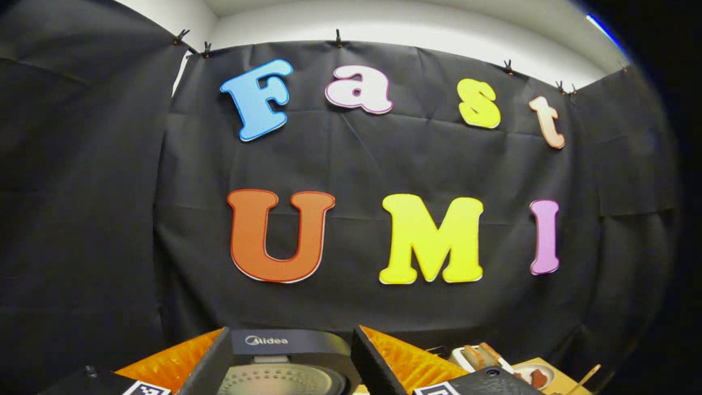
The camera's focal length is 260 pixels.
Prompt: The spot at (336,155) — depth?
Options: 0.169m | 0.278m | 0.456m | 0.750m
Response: 0.750m

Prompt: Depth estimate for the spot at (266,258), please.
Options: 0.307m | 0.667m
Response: 0.667m

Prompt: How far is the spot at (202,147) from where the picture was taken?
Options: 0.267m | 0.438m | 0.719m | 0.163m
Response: 0.719m

